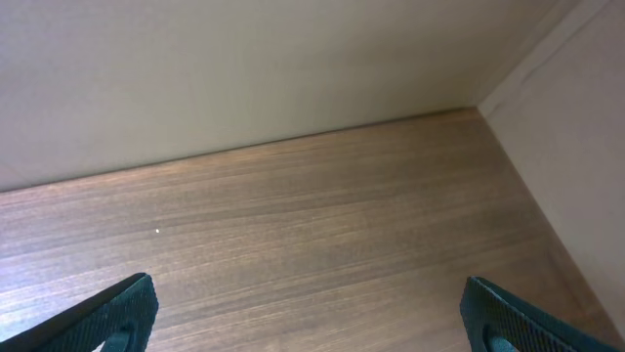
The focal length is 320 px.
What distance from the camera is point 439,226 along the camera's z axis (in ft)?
1.659

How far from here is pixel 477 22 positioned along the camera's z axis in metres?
0.419

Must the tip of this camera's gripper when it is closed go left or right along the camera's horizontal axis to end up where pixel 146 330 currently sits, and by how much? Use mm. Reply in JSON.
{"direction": "left", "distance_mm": 47}

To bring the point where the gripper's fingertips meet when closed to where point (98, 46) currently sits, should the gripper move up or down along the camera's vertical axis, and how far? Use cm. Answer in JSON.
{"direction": "up", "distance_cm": 15.5}

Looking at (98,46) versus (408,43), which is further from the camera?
(408,43)

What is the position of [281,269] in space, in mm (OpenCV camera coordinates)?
(-39, 132, 442)

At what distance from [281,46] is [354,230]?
28.0 centimetres

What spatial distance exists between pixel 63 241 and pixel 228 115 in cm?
27.5

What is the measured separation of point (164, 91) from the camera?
366 mm

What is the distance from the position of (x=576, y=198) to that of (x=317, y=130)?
423 mm

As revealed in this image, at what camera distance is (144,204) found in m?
0.456

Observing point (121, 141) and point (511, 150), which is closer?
point (121, 141)

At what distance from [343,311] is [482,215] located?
0.941 ft

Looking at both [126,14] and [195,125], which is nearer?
[126,14]

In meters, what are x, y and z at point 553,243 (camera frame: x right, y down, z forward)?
(0.404, 0.115, 0.520)

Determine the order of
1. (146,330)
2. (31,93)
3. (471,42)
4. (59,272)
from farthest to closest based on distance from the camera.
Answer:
1. (471,42)
2. (59,272)
3. (31,93)
4. (146,330)

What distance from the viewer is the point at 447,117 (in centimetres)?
61.3

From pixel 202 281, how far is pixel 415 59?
42.5cm

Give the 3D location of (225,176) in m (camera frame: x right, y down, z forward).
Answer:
(-0.132, 0.003, 0.493)

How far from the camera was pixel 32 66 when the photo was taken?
0.293 meters

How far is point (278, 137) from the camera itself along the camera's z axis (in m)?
0.528

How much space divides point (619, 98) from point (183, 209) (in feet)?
2.029

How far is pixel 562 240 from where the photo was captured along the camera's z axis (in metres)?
0.522

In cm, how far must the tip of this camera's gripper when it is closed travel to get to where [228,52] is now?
31.3

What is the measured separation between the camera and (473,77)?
53.8 cm

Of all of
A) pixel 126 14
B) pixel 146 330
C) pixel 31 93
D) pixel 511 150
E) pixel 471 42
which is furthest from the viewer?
pixel 511 150

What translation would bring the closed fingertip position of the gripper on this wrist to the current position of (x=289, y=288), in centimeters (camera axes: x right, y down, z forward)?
(-2.7, 12.1, 33.7)
